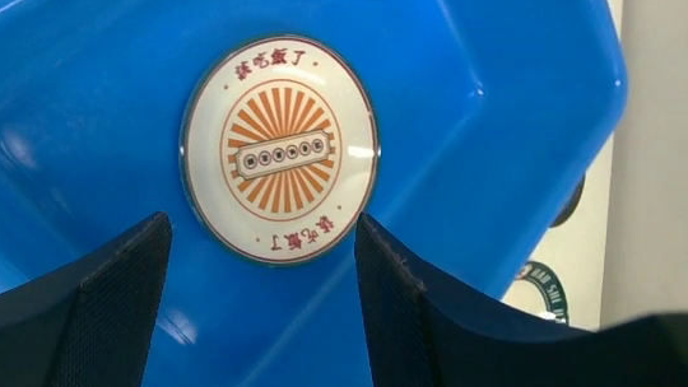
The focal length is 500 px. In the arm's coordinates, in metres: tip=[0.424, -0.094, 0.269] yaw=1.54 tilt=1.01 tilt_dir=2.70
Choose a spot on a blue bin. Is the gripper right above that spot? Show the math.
Blue bin: at (32, 96)
Where the gripper would land: (89, 189)
Offset right in the image ≈ -0.039 m
Offset up in the image ≈ 0.065 m
Image right, in the arm's axes = (cos(yaw), sin(yaw)) = (cos(1.54), sin(1.54)) = (0.031, 1.000)
Image up, in the arm's axes = (-sin(yaw), cos(yaw)) = (-1.000, 0.031)
Move = offset right × image right + offset up × image up = -0.039 × (0.031, 1.000) + 0.065 × (-1.000, 0.031) = (-0.066, -0.037) m
Goal = tip + move = (0.424, -0.094) + (-0.066, -0.037) = (0.358, -0.131) m
Distance to move = √((-0.066)² + (-0.037)²) = 0.076 m
Lined up (within 0.02 m)? 0.076 ≥ 0.02, so no
